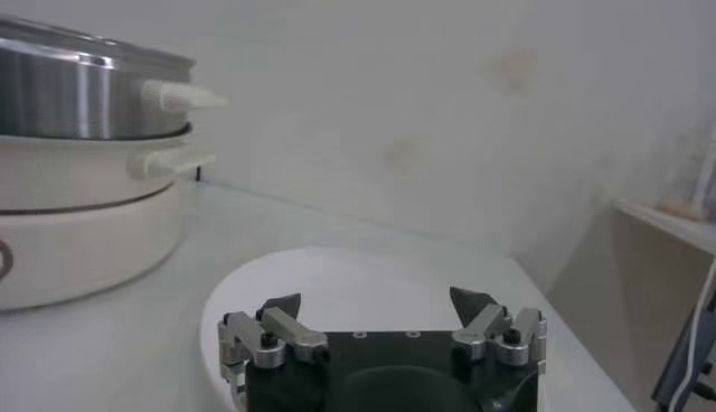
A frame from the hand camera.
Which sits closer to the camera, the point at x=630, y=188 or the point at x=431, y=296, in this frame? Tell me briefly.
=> Looks like the point at x=431, y=296.
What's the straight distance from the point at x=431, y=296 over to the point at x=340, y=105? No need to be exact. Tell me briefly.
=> 36 cm
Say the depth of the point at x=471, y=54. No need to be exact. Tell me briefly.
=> 59 cm, roughly.
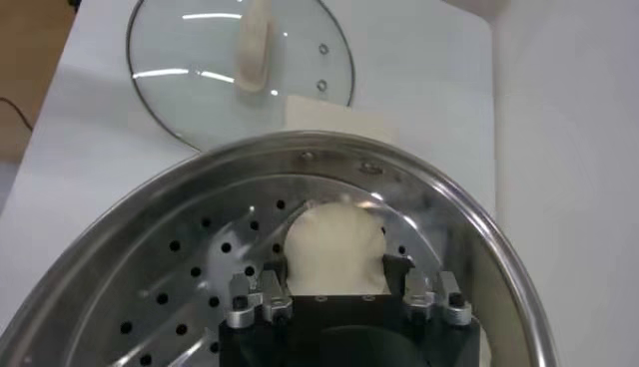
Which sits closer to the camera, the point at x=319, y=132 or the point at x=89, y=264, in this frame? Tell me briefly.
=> Looks like the point at x=89, y=264.
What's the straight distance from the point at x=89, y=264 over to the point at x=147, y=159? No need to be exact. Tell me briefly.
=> 24 cm
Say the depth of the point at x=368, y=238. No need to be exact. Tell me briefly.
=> 23 cm, roughly.
